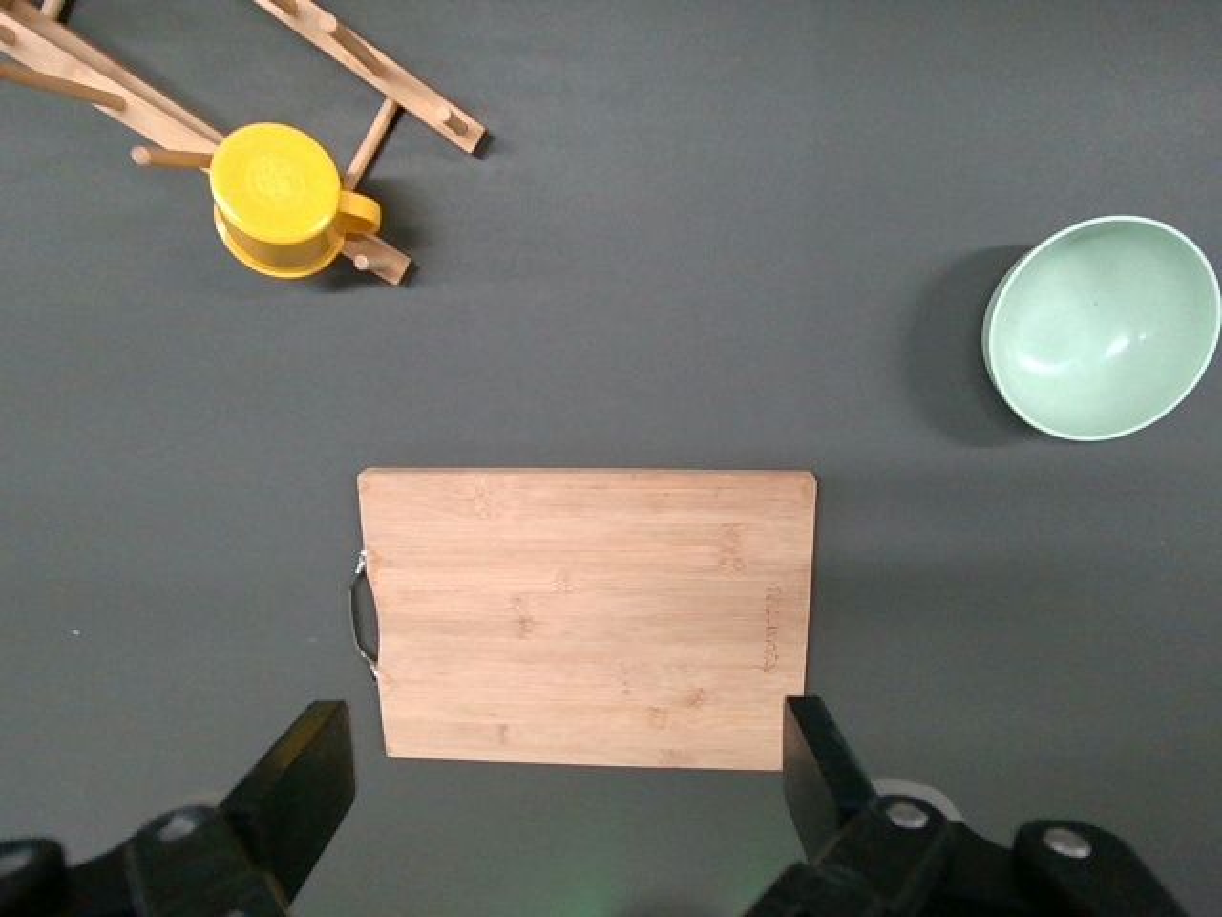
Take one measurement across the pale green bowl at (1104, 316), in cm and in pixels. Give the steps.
Actual span ≈ 13.0 cm
Opposite edges: (1046, 240), (1162, 415)
Span in pixels = sqrt((1162 - 1046)^2 + (415 - 240)^2) = 210 px
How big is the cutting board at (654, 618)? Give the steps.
Actual span ≈ 32.6 cm
Opposite edges: (377, 615), (808, 621)
Span in pixels = sqrt((808 - 377)^2 + (621 - 615)^2) = 431 px
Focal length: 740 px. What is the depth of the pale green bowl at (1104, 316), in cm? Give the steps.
Depth = focal length * actual span / span in pixels = 740 * 13.0 / 210 = 45.8 cm
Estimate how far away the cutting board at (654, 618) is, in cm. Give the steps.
Depth = focal length * actual span / span in pixels = 740 * 32.6 / 431 = 56.0 cm
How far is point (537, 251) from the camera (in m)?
0.506
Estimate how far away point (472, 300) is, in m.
0.516
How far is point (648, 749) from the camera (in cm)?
57.9
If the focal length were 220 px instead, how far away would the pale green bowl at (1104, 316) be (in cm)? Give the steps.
Depth = focal length * actual span / span in pixels = 220 * 13.0 / 210 = 13.6 cm
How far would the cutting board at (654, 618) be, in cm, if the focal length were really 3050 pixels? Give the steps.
Depth = focal length * actual span / span in pixels = 3050 * 32.6 / 431 = 230.7 cm
